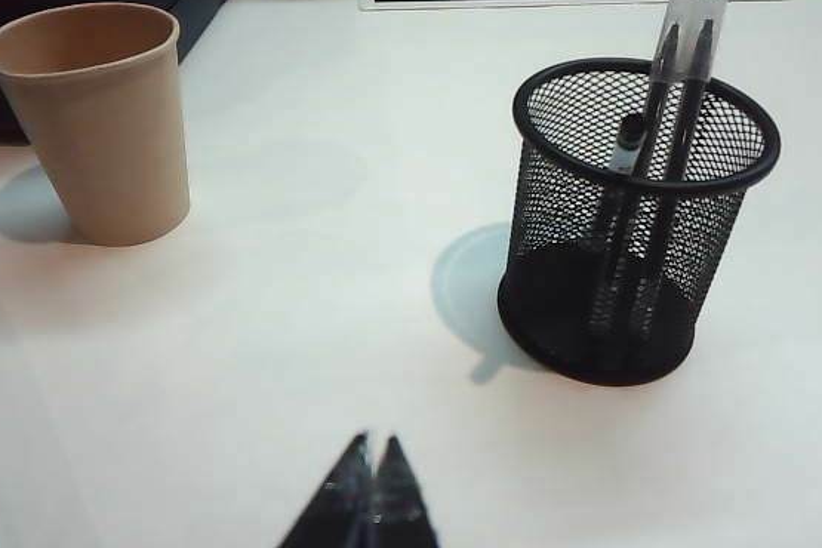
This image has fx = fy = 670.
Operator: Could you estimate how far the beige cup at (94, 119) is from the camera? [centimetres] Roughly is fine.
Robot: 27 cm
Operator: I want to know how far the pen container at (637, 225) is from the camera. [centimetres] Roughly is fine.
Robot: 22 cm
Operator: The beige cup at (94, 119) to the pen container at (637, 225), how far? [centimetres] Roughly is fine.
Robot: 21 cm
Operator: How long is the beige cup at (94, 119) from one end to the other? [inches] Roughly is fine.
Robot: 4 in
